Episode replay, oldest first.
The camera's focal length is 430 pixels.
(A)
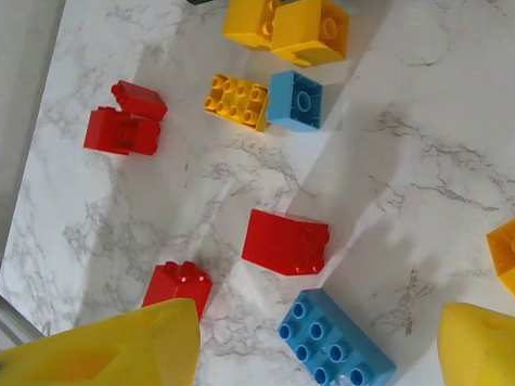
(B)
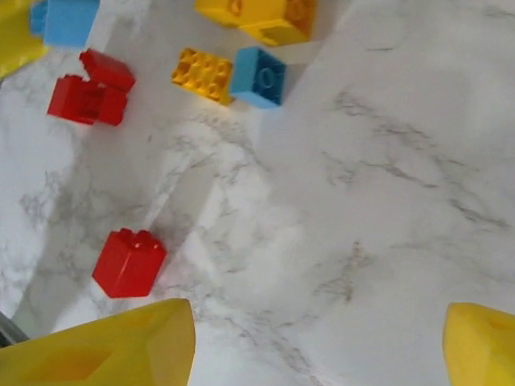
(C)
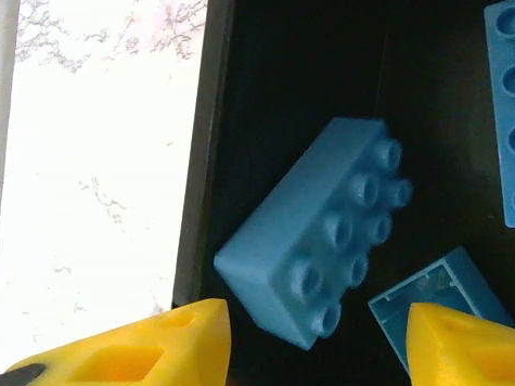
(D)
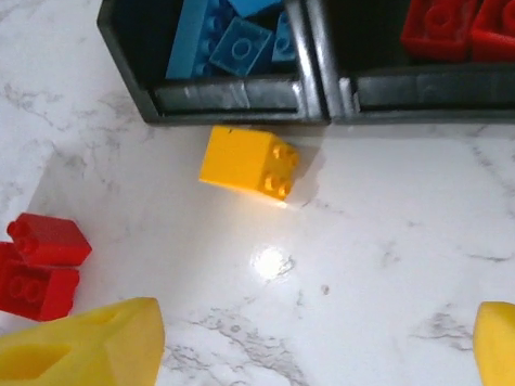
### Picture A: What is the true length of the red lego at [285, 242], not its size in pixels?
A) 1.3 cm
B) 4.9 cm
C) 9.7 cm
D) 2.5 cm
B

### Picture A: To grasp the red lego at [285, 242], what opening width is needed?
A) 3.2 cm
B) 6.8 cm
A

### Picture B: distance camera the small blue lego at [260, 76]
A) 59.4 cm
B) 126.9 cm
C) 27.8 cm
C

